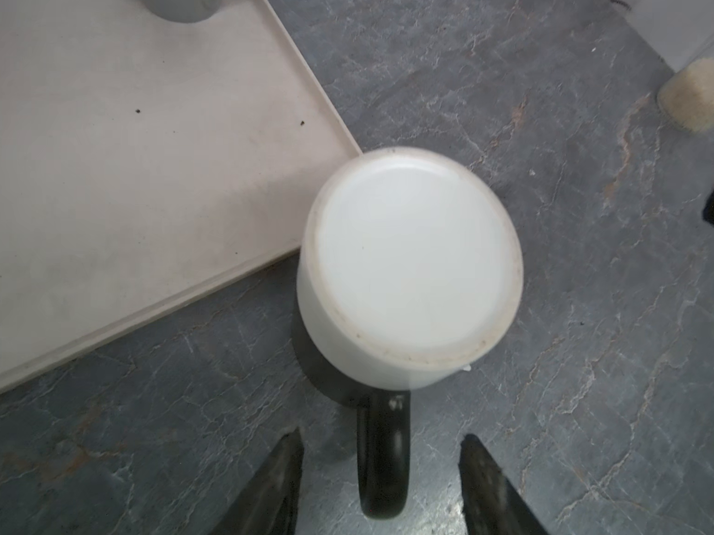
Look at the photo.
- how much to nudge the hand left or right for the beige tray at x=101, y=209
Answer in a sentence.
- The left/right displacement of the beige tray relative to the tool tip is 154 mm to the left.
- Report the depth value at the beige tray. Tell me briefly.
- The beige tray is at a depth of 172 mm.
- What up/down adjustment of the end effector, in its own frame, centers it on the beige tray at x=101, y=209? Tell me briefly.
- You'd move 39 mm up.
